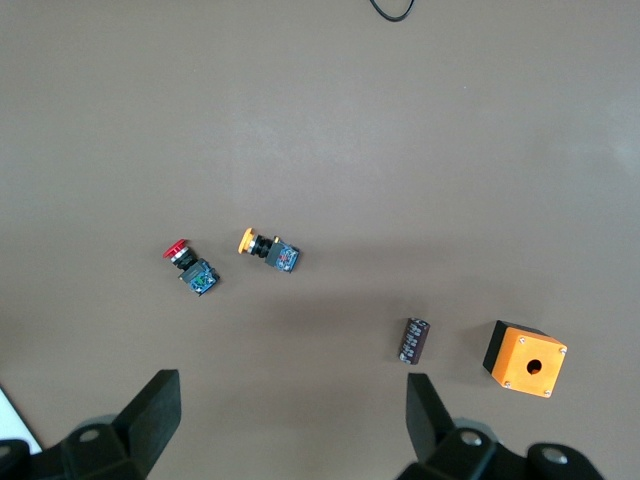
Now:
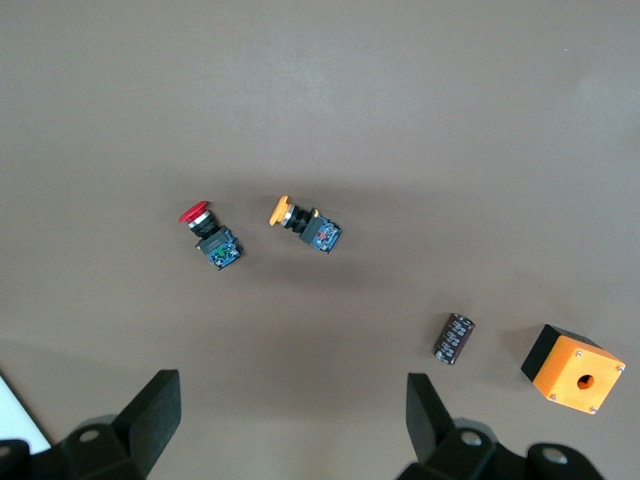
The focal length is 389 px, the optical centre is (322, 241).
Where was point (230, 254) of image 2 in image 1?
[207, 281]
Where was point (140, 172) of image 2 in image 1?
[130, 220]
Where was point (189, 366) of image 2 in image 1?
[181, 388]
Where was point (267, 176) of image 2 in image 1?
[234, 213]
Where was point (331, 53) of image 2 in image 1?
[275, 110]
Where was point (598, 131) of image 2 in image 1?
[506, 147]
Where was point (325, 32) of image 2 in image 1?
[269, 95]
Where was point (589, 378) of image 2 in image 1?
[537, 363]
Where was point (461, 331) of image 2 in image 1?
[417, 332]
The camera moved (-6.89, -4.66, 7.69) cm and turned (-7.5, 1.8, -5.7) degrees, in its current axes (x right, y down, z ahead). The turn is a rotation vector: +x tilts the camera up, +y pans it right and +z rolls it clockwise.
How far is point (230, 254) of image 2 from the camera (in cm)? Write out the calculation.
Match in image 1: (207, 281)
Lens distortion: small
With the camera's turn undone = (207, 281) rotated by (7.5, -1.8, 5.7) degrees = (193, 218)
Disparity in x = 193 - 230 = -37 px
Pixels from centre = 193 - 322 = -129 px
Depth = (focal length * move right - pixels from centre * move ahead) / disparity = (389 * (-6.89) - (-129) * 7.69) / (-37) = (-2680.21 - (-992.01)) / (-37) = -1688.2 / (-37) = 45.6 cm
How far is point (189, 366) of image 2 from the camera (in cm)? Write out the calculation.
Match in image 1: (181, 388)
Lens distortion: small
With the camera's turn undone = (181, 388) rotated by (7.5, -1.8, 5.7) degrees = (161, 319)
Disparity in y = 319 - 366 = -47 px
Pixels from centre = 319 - 241 = 78 px
Depth = (focal length * move down - pixels from centre * move ahead) / disparity = (389 * (-4.66) - 78 * 7.69) / (-47) = (-1812.74 - 599.82) / (-47) = -2412.56 / (-47) = 51.3 cm
